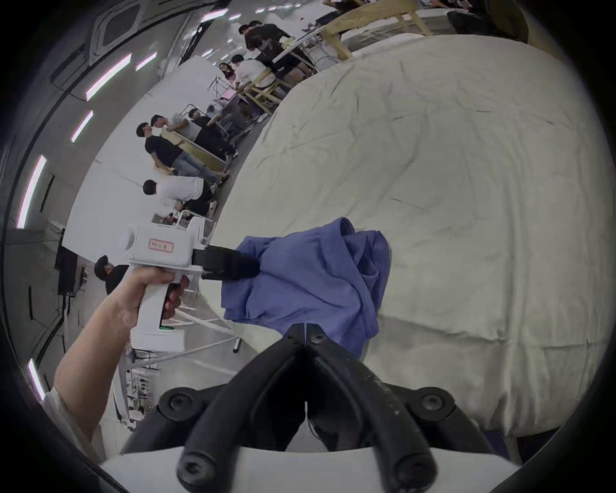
Between pixel <299, 155> and pixel <218, 274>, the object deeper in the scene is pixel <299, 155>.
The z-distance from the camera to pixel <443, 255> is 6 in.
Seen from the camera, pixel <213, 179> lies at a depth of 98 in.
From the lens, pixel <212, 114> is about 98 in away.
